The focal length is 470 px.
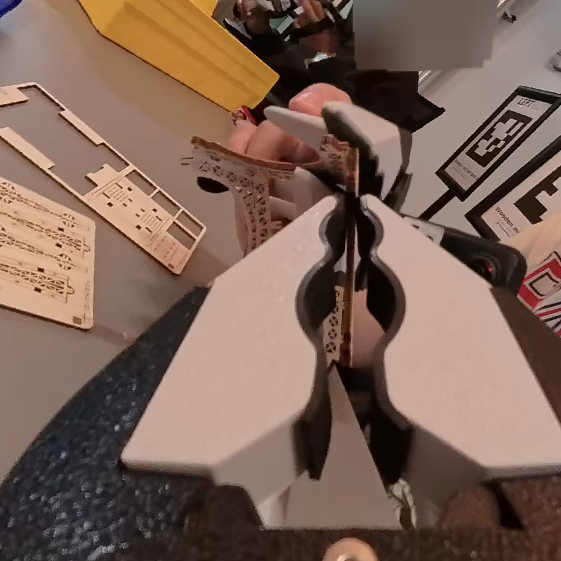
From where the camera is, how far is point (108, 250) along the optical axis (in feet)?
1.031

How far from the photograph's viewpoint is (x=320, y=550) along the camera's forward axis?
54 mm

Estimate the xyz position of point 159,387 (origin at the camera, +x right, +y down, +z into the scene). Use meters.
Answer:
(-0.018, 0.017, 0.081)

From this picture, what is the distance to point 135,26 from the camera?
58.0 centimetres

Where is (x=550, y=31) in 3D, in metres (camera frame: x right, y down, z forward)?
(1.991, -1.833, 3.029)

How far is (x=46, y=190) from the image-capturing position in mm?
310

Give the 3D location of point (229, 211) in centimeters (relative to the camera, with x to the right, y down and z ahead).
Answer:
(-4.5, -7.3, 49.1)

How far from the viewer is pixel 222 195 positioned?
0.502 meters

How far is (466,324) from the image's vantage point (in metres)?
0.084

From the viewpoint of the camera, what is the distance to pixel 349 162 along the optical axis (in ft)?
0.475

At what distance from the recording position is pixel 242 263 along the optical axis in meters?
0.106

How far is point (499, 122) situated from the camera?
1064 millimetres
